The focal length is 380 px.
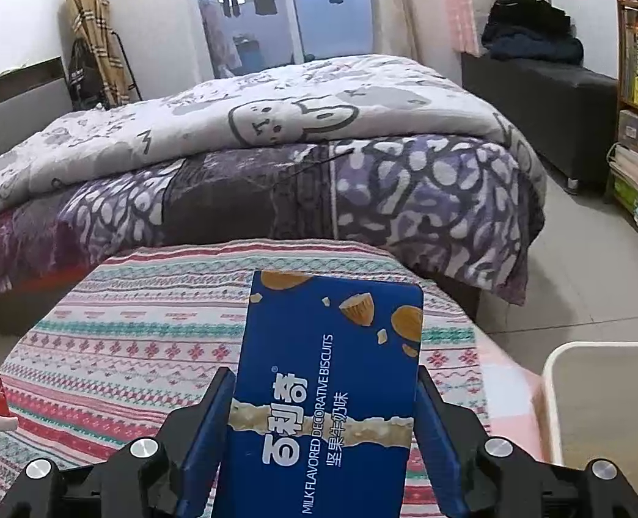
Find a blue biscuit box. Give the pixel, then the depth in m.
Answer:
(324, 410), 0.096 m

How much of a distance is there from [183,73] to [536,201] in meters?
2.610

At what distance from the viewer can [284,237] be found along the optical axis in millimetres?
531

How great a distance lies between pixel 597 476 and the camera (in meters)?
0.053

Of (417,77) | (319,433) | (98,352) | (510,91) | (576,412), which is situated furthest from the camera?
(510,91)

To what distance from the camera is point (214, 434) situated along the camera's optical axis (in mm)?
84

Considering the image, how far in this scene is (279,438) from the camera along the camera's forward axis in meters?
0.092

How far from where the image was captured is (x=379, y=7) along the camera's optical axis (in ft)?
6.382

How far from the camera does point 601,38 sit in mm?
1064

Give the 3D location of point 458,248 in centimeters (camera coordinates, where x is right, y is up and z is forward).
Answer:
(18.6, 1.5, 48.0)

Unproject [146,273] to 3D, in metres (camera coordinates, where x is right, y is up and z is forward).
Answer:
(-0.247, -0.018, 0.503)

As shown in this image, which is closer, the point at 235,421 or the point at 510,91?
the point at 235,421

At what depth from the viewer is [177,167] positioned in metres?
0.617

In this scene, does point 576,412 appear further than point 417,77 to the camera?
No

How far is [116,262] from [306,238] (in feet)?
1.042

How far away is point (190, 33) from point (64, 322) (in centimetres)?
252.0

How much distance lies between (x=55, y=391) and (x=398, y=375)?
0.418 metres

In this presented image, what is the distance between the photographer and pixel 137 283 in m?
0.484
